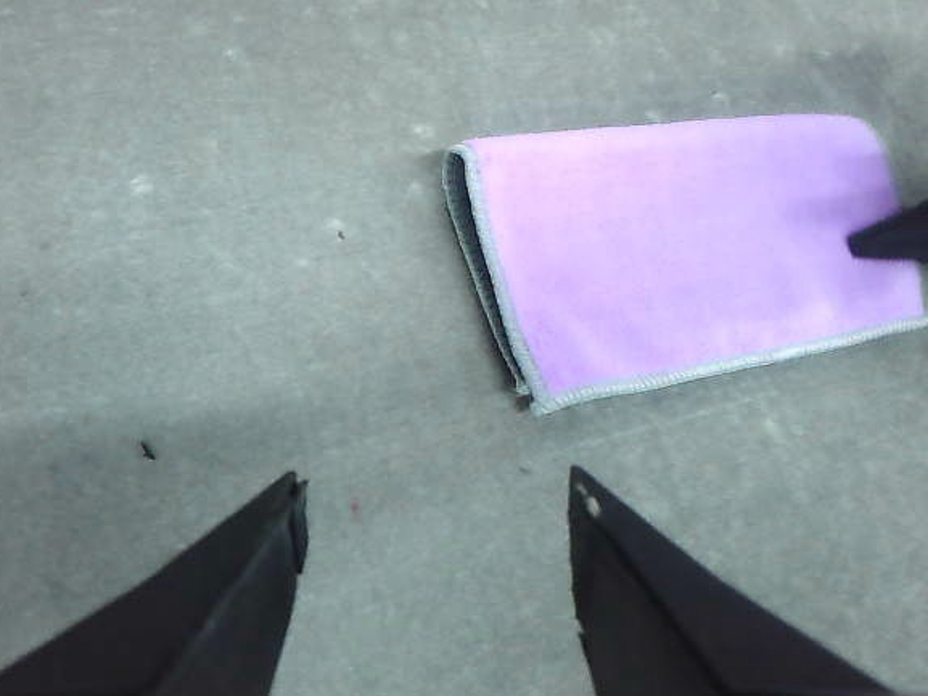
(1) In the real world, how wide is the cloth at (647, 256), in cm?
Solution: 12.7 cm
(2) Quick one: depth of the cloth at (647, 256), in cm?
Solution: 33.5 cm
